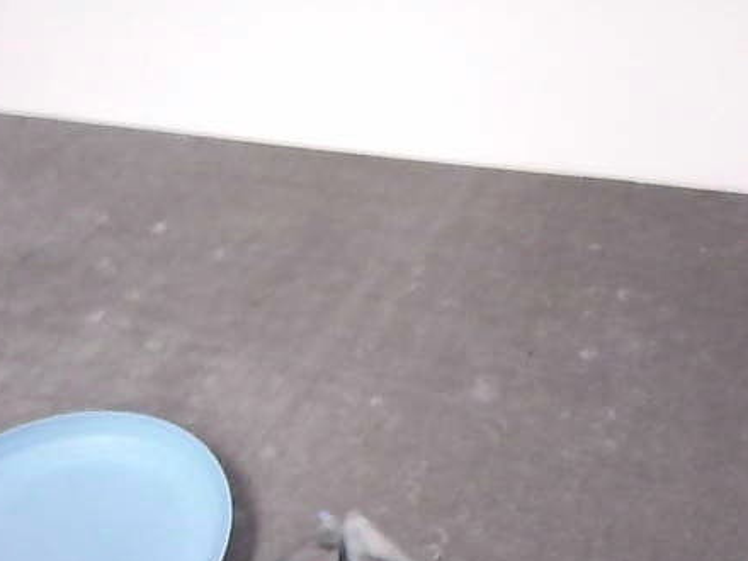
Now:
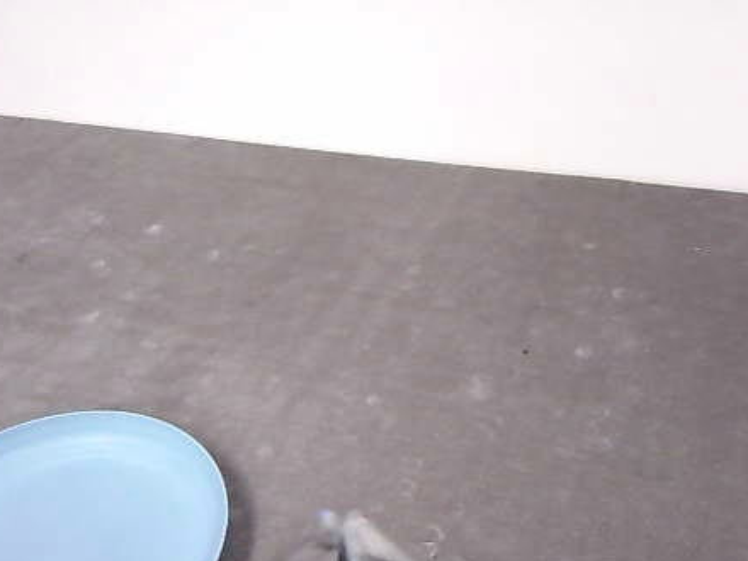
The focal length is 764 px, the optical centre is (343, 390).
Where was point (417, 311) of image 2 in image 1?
[421, 312]
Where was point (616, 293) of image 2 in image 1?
[621, 294]
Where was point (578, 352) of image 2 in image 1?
[583, 354]
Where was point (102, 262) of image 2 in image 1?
[107, 262]
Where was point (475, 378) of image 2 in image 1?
[479, 379]
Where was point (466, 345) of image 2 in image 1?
[470, 347]
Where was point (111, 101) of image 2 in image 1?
[115, 100]
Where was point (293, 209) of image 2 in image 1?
[297, 209]
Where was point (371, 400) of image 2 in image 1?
[375, 401]
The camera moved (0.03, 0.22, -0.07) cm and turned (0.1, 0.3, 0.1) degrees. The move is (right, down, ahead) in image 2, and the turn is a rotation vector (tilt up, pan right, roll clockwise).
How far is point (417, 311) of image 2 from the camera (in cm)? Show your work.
Match in image 1: (421, 312)
Lens distortion: small
Without the rotation = (421, 312) rotated by (-0.1, -0.3, -0.1) degrees = (417, 313)
Shift in y = 313 − 311 = 2 px, too small to triangulate
Depth ≈ 60.7 cm
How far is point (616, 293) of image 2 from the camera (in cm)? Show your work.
Match in image 1: (621, 294)
Lens distortion: small
Without the rotation = (621, 294) rotated by (-0.1, -0.3, -0.1) degrees = (616, 295)
Shift in y = 295 − 293 = 2 px, too small to triangulate
Depth ≈ 61.0 cm
